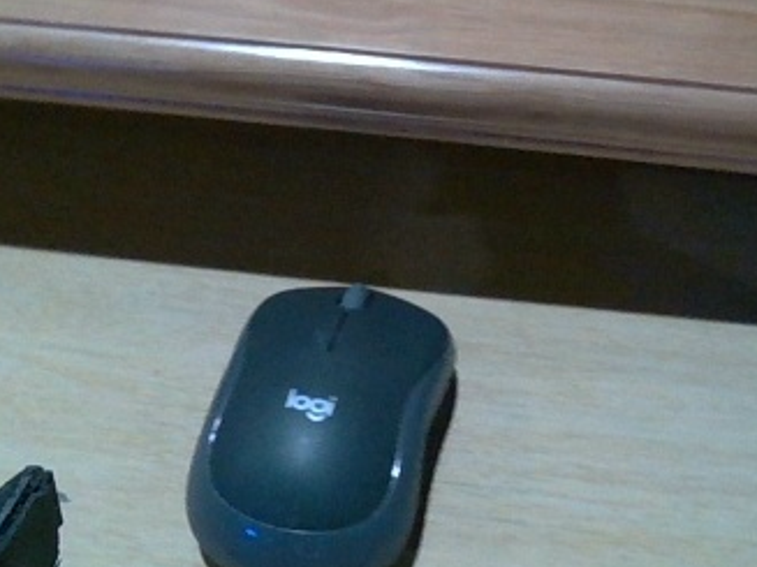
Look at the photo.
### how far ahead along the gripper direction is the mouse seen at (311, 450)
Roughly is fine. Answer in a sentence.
Depth-wise, along the approach, the mouse seen at (311, 450) lies in front of the fingers by 9 cm.

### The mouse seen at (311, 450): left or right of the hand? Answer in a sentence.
Horizontally, the mouse seen at (311, 450) is offset from the gripper to the left.

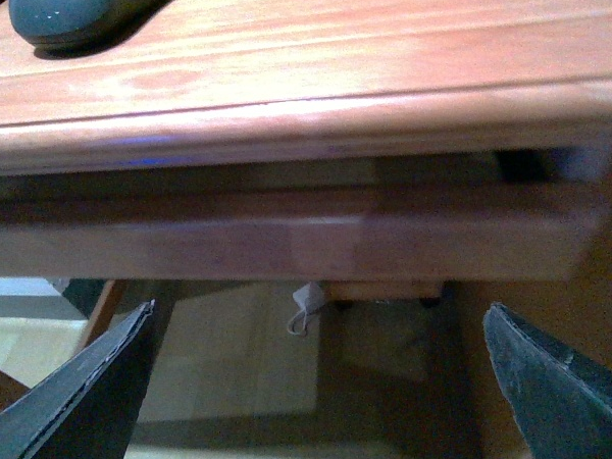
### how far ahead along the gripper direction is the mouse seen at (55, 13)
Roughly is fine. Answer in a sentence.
Depth-wise, along the approach, the mouse seen at (55, 13) lies in front of the fingers by 13 cm.

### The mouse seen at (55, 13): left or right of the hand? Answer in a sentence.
Horizontally, the mouse seen at (55, 13) is offset from the gripper to the left.

